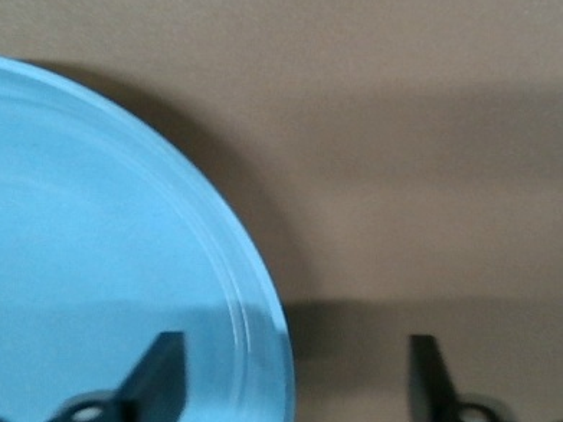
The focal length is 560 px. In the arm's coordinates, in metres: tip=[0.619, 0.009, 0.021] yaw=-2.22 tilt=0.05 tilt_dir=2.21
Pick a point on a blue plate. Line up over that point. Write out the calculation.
Blue plate: pixel (32, 271)
Spot straight below the gripper: (305, 328)
Error right in the image ≈ -0.086 m
Error up in the image ≈ 0.023 m
Image right, in the arm's axes = (cos(yaw), sin(yaw)) = (cos(-2.22), sin(-2.22)) = (-0.605, -0.797)
Image up, in the arm's axes = (-sin(yaw), cos(yaw)) = (0.797, -0.605)
Move = error right · image right + error up · image up = -0.086 · (-0.605, -0.797) + 0.023 · (0.797, -0.605) = (0.070, 0.055) m
Goal = tip + move = (0.619, 0.009) + (0.070, 0.055) = (0.689, 0.064) m
Length of the move = √(0.070² + 0.055²) = 0.089 m
Lined up to begin with (within 0.02 m)? 0.089 ≥ 0.02, so no
